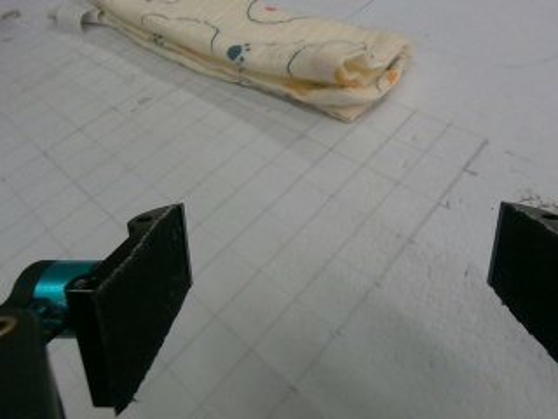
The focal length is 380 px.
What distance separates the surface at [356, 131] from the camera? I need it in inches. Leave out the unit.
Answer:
7.6
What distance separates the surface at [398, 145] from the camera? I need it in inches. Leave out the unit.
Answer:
7.2
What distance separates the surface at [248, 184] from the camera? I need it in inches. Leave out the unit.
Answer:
7.1
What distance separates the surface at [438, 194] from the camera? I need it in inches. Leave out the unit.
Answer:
6.3
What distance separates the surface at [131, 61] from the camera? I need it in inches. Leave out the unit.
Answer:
10.8
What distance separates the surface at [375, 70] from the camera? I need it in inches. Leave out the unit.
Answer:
7.6
